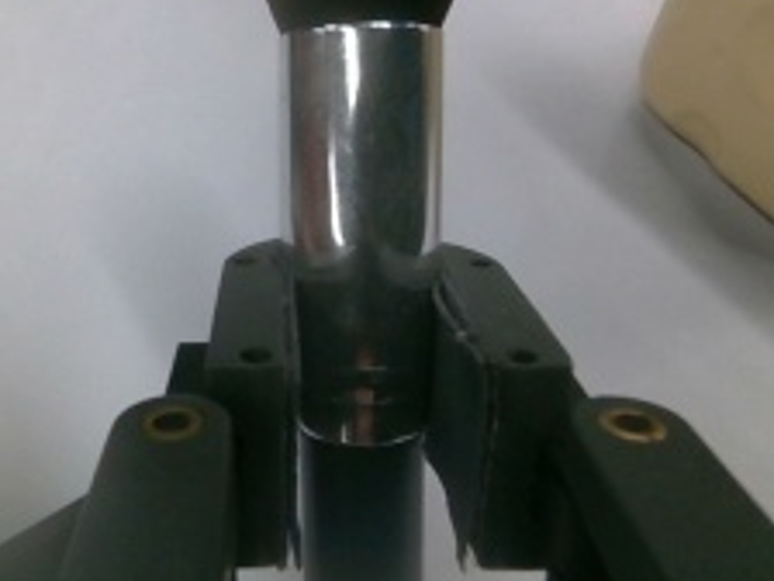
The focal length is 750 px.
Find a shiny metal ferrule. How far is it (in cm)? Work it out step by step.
Pixel: (364, 67)
Edge pixels: (362, 25), (362, 444)
Span in the image = 444 - 25 = 419 px
Physical span ≈ 4.4 cm
Distance from the camera = focal length × physical span / span in the image = 750 × 4.4 / 419 = 7.9 cm
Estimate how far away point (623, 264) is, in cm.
19.3
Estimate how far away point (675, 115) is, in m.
0.204
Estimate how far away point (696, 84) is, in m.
0.191
